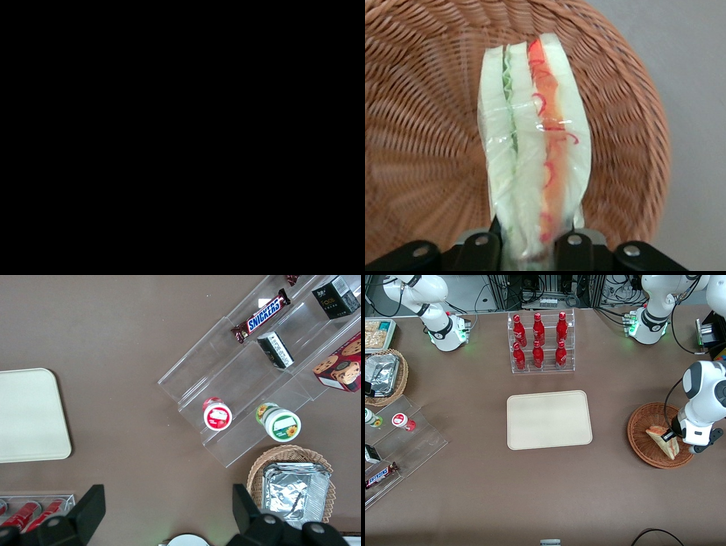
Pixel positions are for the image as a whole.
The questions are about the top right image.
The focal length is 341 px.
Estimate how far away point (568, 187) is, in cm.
14.0
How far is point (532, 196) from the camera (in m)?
0.138
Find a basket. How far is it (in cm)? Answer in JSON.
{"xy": [385, 135], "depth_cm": 29.8}
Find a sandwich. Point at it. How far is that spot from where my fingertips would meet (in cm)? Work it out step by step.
Where the fingertips would meet: pixel (538, 213), depth ≈ 16.3 cm
Sandwich: pixel (535, 144), depth ≈ 15.0 cm
Ahead = object depth - fingertip depth = 15.0 - 16.3 = -1.3 cm
Right of the fingertips ≈ 0.0 cm
Down from the fingertips ≈ -3.5 cm
Distance = √(ahead² + right² + down²) = √((-1.3)² + 0.0² + (-3.5)²) = 3.7 cm
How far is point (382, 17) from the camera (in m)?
0.246
